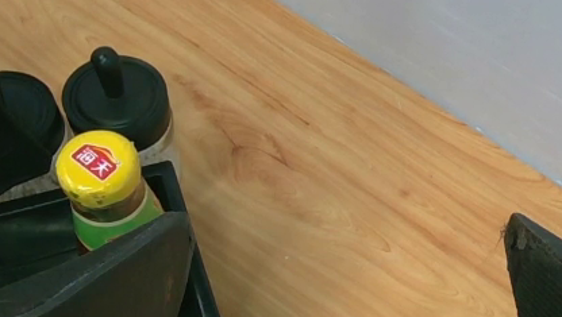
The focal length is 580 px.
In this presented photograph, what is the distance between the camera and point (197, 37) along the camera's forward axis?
543 mm

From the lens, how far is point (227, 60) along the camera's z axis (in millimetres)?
533

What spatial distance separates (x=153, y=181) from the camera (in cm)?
38.6

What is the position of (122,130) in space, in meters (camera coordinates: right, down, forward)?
(-0.094, -0.017, 0.369)

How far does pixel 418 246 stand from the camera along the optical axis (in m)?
0.458

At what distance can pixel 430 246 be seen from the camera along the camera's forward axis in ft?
1.505

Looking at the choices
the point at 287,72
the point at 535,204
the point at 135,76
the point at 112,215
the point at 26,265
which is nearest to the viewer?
the point at 112,215

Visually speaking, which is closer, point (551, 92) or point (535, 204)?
point (551, 92)

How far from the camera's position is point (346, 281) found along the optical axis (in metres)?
0.441

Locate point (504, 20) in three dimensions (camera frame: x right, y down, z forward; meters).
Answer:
(0.168, -0.104, 0.416)

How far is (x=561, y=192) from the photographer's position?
49.2 centimetres

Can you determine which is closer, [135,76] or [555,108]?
[135,76]

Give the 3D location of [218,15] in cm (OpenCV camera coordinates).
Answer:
(-5.7, -13.4, 55.7)

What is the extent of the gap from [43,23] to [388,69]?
30.7 centimetres

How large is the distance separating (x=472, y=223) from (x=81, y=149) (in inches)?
12.89

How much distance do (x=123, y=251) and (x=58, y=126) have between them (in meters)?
0.280

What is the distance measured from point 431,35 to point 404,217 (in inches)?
6.08

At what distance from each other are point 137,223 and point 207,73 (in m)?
0.256

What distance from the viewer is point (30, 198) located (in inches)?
14.70

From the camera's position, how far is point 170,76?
1.704 feet

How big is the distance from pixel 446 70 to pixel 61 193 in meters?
0.314

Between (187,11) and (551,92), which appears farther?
(187,11)

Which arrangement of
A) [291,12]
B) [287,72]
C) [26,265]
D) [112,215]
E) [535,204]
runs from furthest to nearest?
[291,12] → [287,72] → [535,204] → [26,265] → [112,215]
